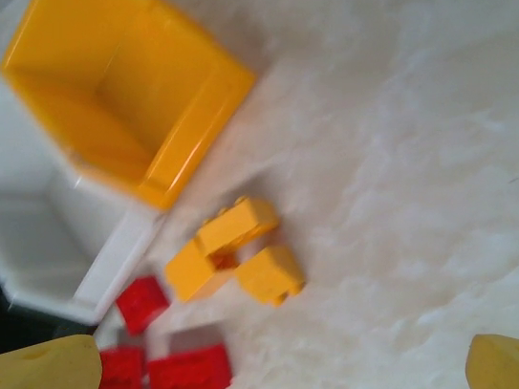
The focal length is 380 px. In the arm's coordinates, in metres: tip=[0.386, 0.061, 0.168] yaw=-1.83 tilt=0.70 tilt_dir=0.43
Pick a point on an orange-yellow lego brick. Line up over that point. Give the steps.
Orange-yellow lego brick: pixel (271, 276)
Going straight down, the gripper lands at: (402, 284)
Error right in the image: about -0.077 m
Error up in the image: about 0.004 m
Image right, in the arm's axes = (cos(yaw), sin(yaw)) = (cos(-1.83), sin(-1.83)) = (-0.256, -0.967)
Image up, in the arm's axes = (-sin(yaw), cos(yaw)) = (0.967, -0.256)
Move = error right * image right + error up * image up = -0.077 * (-0.256, -0.967) + 0.004 * (0.967, -0.256) = (0.024, 0.073) m
New position = tip + move = (0.386, 0.061) + (0.024, 0.073) = (0.410, 0.134) m
Length of the move = sqrt(0.024^2 + 0.073^2) = 0.077 m
Lined up before moving (within 0.02 m)? 0.077 >= 0.02, so no
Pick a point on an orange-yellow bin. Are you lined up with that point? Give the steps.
Orange-yellow bin: pixel (129, 85)
Going straight down, the gripper lands at: (402, 284)
Error right in the image: about -0.233 m
Error up in the image: about 0.170 m
Image right, in the arm's axes = (cos(yaw), sin(yaw)) = (cos(-1.83), sin(-1.83)) = (-0.256, -0.967)
Image up, in the arm's axes = (-sin(yaw), cos(yaw)) = (0.967, -0.256)
Move = error right * image right + error up * image up = -0.233 * (-0.256, -0.967) + 0.170 * (0.967, -0.256) = (0.224, 0.182) m
New position = tip + move = (0.386, 0.061) + (0.224, 0.182) = (0.610, 0.243) m
Length of the move = sqrt(0.224^2 + 0.182^2) = 0.289 m
Lined up (within 0.02 m)? 0.289 >= 0.02, so no
